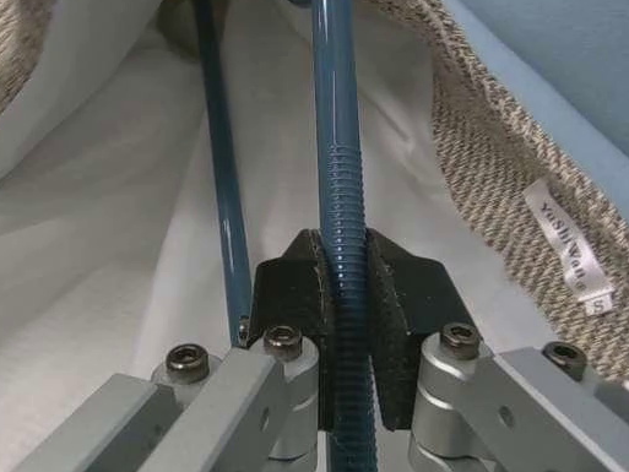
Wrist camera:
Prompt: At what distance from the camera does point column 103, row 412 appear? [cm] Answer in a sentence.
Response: Point column 103, row 412 is at a depth of 8.3 cm.

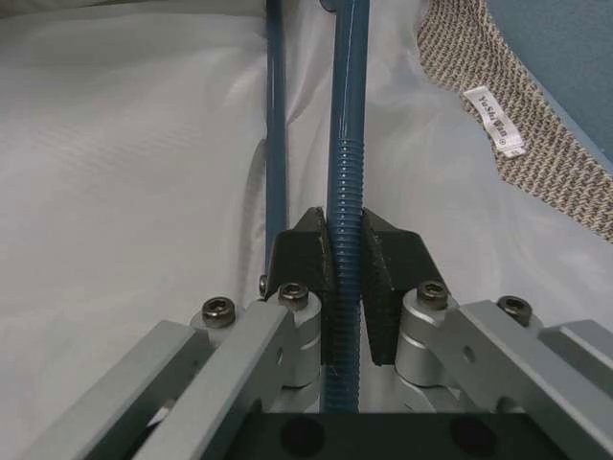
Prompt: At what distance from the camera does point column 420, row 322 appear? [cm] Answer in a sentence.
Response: Point column 420, row 322 is at a depth of 10.4 cm.

